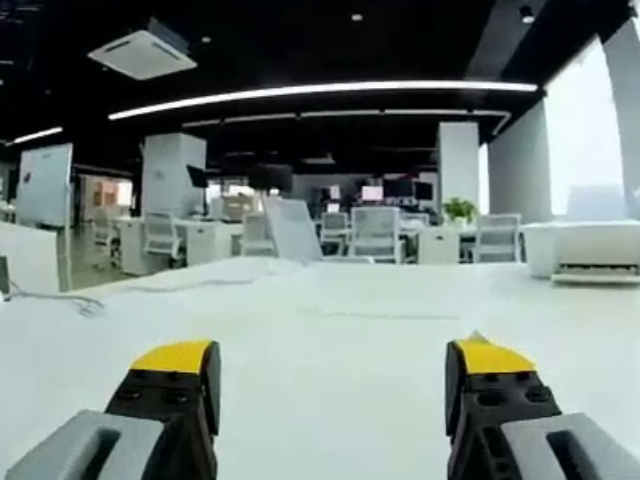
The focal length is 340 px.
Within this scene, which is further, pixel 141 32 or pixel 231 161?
pixel 231 161

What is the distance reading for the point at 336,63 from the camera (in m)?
3.626

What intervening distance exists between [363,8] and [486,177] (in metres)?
4.424

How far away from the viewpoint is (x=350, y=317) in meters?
0.585

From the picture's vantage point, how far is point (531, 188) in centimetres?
432.3

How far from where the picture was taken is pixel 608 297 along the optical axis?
508 mm

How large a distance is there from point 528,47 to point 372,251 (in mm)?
2879

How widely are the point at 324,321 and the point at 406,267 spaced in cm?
62.5

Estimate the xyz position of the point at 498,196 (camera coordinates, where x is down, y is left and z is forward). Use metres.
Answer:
(-0.714, -3.270, 5.575)

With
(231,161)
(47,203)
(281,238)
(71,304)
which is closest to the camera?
(71,304)

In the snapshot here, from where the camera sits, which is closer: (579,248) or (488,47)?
(579,248)

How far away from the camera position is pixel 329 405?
0.958 ft

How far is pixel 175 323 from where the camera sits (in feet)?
1.619

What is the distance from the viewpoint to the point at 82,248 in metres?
4.177

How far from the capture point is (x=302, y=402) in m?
0.298

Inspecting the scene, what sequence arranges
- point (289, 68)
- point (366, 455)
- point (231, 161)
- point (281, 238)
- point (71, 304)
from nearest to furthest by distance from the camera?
point (366, 455) → point (71, 304) → point (281, 238) → point (289, 68) → point (231, 161)

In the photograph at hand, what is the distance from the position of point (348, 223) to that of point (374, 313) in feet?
16.648

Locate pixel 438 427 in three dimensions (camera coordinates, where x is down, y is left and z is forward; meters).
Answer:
(0.161, -0.096, 0.240)

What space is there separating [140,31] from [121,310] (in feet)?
9.542

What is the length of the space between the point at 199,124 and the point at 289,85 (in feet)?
7.811

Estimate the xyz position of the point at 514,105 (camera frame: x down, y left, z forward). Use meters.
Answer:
(-2.074, -3.133, 4.465)

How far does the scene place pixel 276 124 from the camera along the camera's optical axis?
563.1 cm

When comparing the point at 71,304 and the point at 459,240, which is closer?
the point at 71,304
